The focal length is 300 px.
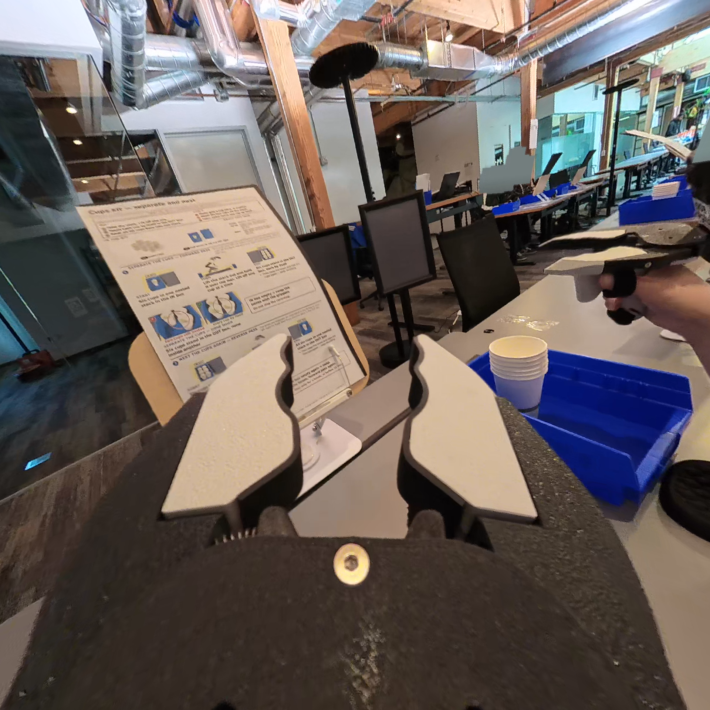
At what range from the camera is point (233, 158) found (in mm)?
3651

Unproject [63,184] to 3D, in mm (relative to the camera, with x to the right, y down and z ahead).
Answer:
(-4041, -2360, 4128)

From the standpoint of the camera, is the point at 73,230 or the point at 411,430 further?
the point at 73,230

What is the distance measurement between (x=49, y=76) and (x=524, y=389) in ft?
13.708

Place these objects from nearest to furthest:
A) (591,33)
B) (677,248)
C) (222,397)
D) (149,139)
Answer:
(222,397), (677,248), (149,139), (591,33)

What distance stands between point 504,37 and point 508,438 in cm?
697.9

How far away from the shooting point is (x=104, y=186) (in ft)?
13.313

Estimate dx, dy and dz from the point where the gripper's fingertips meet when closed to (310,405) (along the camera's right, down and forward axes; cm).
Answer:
(-7.5, 9.3, 35.6)

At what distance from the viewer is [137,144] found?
10.801ft

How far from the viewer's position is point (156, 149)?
3252 millimetres

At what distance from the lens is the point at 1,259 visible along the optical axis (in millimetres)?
4286

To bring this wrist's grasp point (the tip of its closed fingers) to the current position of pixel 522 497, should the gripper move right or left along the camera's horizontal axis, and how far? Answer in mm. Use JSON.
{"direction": "right", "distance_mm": 37}

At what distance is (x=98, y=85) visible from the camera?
2169mm

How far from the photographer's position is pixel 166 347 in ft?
1.357

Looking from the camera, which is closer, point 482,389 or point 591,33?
point 482,389

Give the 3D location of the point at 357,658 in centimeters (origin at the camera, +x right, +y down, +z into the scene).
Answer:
(0.0, 4.1, 4.0)

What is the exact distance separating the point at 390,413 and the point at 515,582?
0.648 metres

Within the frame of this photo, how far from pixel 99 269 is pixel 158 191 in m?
2.435

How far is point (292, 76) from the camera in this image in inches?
101.61

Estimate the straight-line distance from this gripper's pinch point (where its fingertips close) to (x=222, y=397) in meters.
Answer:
0.070

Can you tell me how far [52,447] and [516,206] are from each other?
5.781 m

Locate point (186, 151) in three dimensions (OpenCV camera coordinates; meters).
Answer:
(-1.883, -2.280, 3.331)

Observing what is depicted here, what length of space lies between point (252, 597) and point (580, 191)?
5826mm

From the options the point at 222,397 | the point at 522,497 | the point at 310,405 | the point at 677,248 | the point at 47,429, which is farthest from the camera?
the point at 47,429

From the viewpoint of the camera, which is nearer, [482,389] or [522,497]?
[522,497]

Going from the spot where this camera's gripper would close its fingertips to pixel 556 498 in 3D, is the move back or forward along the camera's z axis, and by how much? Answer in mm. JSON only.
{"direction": "back", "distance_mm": 80}

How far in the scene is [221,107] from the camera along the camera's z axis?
3.424 metres
